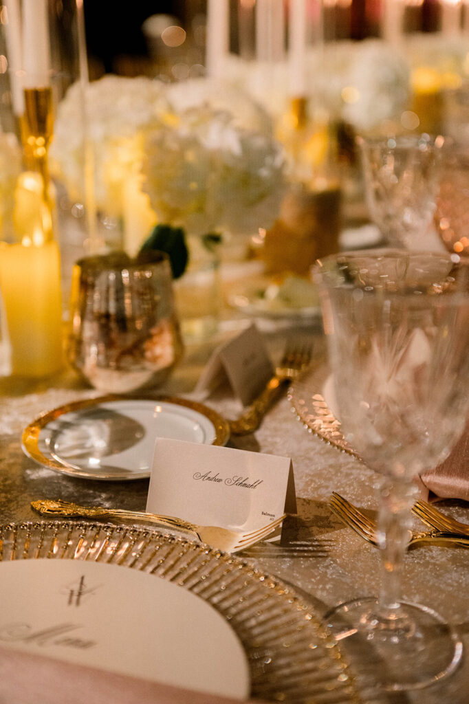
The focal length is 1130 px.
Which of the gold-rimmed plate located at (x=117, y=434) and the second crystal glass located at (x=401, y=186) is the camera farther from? second crystal glass
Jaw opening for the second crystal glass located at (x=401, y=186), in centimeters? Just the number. 7.3
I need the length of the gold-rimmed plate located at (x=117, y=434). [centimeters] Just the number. 15.6
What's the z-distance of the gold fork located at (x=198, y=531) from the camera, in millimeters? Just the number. 728
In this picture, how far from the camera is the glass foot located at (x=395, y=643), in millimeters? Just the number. 637
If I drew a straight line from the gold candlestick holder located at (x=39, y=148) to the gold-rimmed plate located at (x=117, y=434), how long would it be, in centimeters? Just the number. 28.6
